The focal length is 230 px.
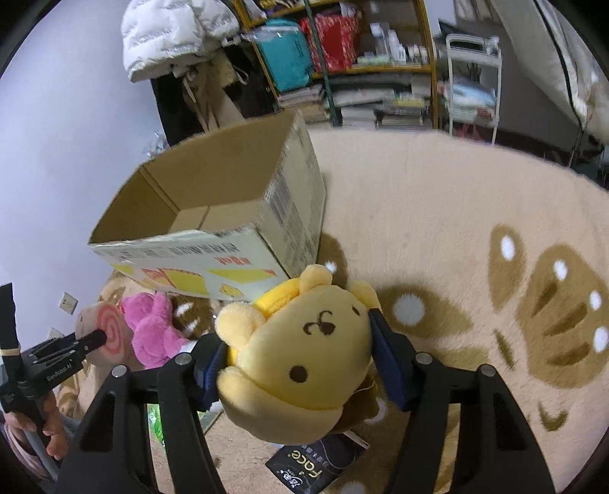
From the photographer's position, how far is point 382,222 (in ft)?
0.764

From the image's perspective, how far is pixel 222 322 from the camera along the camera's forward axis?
0.083 metres

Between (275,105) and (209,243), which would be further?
(275,105)

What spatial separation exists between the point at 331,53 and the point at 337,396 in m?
0.998

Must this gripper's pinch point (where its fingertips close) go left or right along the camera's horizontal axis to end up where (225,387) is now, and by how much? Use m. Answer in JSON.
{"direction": "left", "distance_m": 0.028}

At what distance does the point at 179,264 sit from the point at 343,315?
0.428ft

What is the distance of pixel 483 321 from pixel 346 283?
129 millimetres

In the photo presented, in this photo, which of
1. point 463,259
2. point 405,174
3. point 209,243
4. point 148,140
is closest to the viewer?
point 209,243

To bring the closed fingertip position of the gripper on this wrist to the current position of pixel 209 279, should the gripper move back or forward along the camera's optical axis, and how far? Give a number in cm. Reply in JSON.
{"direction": "forward", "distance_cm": 4.8}

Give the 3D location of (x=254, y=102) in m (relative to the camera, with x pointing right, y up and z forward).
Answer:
(-0.239, 0.727, 0.951)

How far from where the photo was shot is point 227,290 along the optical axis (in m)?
0.193

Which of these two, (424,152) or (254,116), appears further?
(254,116)

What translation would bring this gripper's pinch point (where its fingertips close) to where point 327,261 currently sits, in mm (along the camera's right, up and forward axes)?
(22, 28, 95)

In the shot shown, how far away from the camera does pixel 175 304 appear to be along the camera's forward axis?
246mm

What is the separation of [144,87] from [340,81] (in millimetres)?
984

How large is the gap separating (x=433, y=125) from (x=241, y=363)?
3.543 ft

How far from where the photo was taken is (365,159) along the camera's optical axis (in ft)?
1.003

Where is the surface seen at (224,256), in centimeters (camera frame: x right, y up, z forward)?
(-4.8, -0.2, 13.8)

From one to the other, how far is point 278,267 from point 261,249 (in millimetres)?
21

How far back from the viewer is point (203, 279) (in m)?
0.180

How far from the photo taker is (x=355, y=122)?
2.930 feet

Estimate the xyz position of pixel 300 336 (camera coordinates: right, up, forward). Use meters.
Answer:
(-0.001, -0.031, 0.082)

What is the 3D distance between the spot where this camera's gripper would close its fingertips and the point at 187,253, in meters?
0.086

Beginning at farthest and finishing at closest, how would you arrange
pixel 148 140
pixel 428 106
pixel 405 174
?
pixel 148 140
pixel 428 106
pixel 405 174

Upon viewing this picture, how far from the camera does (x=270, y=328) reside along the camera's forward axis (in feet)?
0.273

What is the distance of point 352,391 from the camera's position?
0.083m

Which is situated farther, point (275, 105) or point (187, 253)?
point (275, 105)
